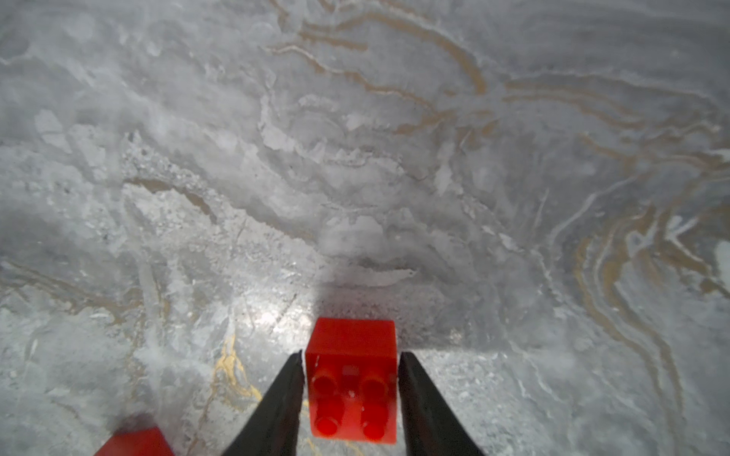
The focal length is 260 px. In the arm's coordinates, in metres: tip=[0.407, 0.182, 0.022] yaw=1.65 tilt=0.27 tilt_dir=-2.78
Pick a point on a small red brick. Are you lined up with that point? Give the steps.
Small red brick: at (351, 379)
Where the gripper would land: (355, 368)
Error right in the picture ≈ -0.001 m
Error up in the picture ≈ 0.005 m (measured in the arm's xy plane; from this camera angle, the point appears below the landing spot)
Picture right, in the arm's axes = (cos(yaw), sin(yaw)) = (cos(1.65), sin(1.65)) = (-0.079, 0.997)
Picture up, in the arm's axes = (-sin(yaw), cos(yaw)) = (-0.997, -0.079)
Move = error right · picture right + error up · picture up = -0.001 · (-0.079, 0.997) + 0.005 · (-0.997, -0.079) = (-0.005, -0.001) m
Target = tip + move = (0.407, 0.182) + (-0.005, -0.001) = (0.402, 0.181) m
Length of the move = √((-0.005)² + (-0.001)²) = 0.005 m
Lined up (within 0.02 m)? 0.005 < 0.02, so yes
